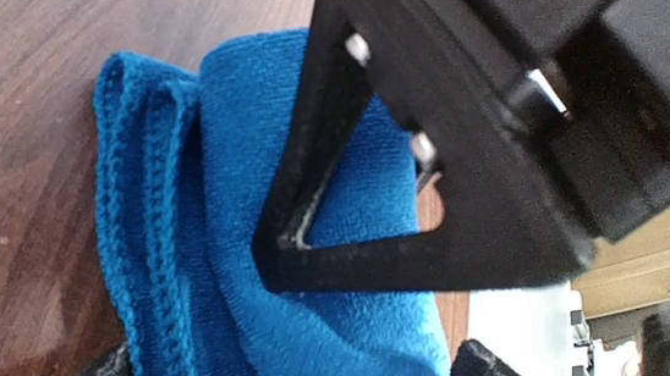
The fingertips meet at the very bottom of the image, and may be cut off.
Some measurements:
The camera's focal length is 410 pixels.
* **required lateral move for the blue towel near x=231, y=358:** left
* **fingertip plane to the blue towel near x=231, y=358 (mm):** 7
